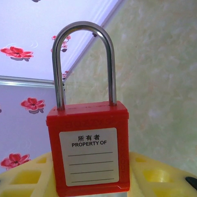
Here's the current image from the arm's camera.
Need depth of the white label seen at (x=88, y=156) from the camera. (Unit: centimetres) About 7.7 centimetres from the camera.
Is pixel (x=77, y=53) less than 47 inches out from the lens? yes
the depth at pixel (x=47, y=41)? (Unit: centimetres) It's about 58.2 centimetres away.
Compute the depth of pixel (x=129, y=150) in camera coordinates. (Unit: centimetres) Roughly 39.9 centimetres.
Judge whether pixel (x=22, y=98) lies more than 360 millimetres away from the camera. yes
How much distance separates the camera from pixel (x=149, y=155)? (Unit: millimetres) Looks like 347 millimetres.
